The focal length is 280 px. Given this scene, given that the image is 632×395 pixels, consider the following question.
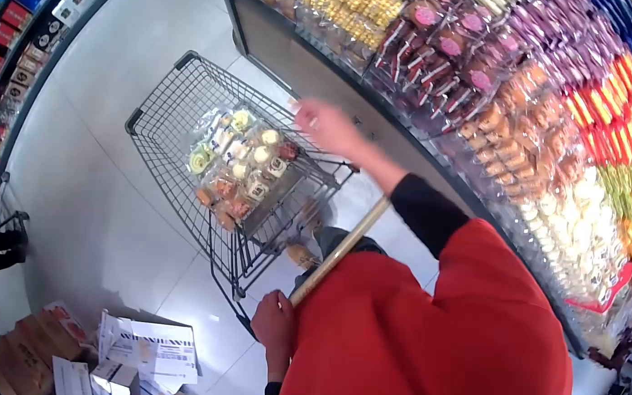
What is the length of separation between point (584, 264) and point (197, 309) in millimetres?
1936

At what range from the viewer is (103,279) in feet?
5.045

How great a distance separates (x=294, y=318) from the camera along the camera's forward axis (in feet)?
1.812

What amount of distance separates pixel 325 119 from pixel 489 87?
0.357 m

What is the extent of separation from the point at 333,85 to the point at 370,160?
2.272 feet

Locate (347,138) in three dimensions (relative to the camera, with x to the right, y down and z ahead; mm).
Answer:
(54, -102, 476)

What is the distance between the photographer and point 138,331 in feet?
4.553

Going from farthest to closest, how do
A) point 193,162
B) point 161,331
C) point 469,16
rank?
point 161,331 > point 193,162 > point 469,16

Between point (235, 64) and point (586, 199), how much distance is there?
181.9cm

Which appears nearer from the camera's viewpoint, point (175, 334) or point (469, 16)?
point (469, 16)

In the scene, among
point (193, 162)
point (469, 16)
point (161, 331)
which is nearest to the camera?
point (469, 16)

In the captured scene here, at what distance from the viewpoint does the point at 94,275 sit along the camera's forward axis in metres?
1.568

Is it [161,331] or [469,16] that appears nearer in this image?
[469,16]

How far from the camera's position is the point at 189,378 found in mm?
1425

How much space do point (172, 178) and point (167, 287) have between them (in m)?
0.994

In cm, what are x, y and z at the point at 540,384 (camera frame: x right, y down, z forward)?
(15.4, 12.9, 11.2)

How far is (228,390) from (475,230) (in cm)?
195.8

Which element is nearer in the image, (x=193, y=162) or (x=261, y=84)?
(x=193, y=162)

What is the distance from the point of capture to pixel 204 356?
1499mm

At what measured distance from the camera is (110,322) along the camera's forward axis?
1.326 meters

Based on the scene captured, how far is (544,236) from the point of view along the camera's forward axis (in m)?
0.658

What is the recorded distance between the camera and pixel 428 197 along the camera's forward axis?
0.449 metres

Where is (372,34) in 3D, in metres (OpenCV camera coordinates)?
(0.135, -0.407, 0.601)
